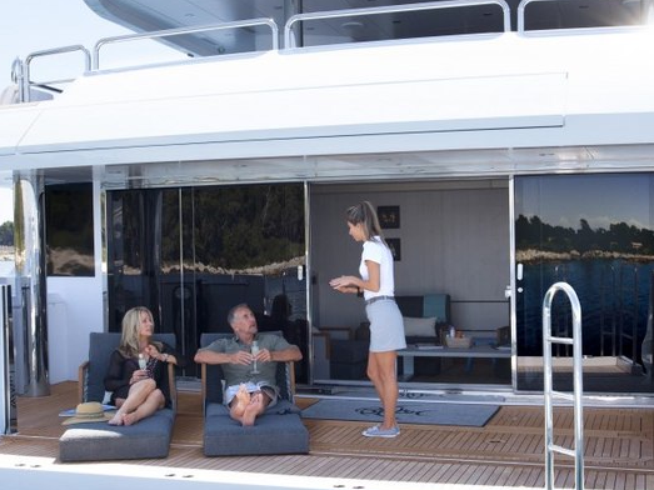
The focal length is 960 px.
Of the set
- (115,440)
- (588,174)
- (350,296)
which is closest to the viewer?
(115,440)

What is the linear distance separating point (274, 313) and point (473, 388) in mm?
1786

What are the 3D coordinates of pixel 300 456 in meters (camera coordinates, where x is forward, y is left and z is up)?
(5.76, 0.16, -1.26)

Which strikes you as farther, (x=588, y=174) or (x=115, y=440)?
(x=588, y=174)

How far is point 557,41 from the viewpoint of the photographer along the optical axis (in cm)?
611

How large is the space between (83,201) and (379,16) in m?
4.11

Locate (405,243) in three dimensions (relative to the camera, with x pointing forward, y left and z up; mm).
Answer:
(12154, -996, 24)

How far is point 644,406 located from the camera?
7146 millimetres

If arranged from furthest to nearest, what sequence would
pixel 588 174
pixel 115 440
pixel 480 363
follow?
pixel 480 363 > pixel 588 174 > pixel 115 440

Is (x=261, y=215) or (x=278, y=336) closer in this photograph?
(x=278, y=336)

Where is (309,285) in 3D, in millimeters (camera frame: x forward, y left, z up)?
(8170, 147, -343)

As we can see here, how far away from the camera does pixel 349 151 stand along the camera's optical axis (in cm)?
587

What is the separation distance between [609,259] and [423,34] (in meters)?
5.09

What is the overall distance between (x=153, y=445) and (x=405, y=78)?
2.75m

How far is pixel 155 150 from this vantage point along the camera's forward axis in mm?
6356

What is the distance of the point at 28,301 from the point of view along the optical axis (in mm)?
7719

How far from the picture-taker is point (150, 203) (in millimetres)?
8532

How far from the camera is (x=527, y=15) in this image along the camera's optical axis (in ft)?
34.9

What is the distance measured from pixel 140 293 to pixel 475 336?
4309 millimetres

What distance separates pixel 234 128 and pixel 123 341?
167cm

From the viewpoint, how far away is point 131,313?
6.63 m

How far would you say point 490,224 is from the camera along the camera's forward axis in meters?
11.9

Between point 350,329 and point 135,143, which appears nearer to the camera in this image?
point 135,143
